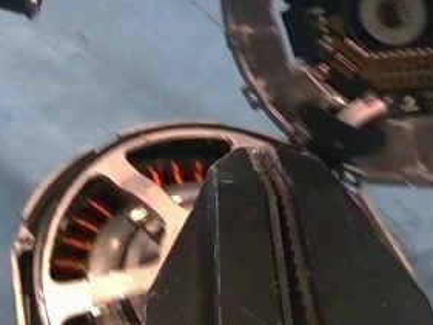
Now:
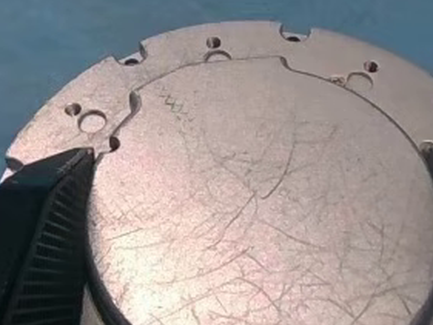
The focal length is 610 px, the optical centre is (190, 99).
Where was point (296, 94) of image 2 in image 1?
hidden
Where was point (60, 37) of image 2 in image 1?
[13, 111]
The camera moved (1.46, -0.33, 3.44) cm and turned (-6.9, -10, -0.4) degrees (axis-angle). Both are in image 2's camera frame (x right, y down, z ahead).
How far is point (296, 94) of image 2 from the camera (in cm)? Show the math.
In image 1: hidden, so can't triangulate
Estimated depth ≈ 10.8 cm
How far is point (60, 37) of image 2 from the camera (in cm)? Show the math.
In image 1: (13, 111)
Lens distortion: small
With the camera's turn undone = (13, 111) rotated by (6.9, 10, 0.4) degrees = (124, 37)
Parallax in x = 124 − 60 = 64 px
Pixels from centre = 124 − 190 = -66 px
Depth = (focal length × move right − pixels from centre × move ahead) ÷ parallax = (610 × 1.46 − (-66) × 3.44) ÷ 64 = (890.6 − (-227.04)) ÷ 64 = 1117.64 ÷ 64 = 17.5 cm
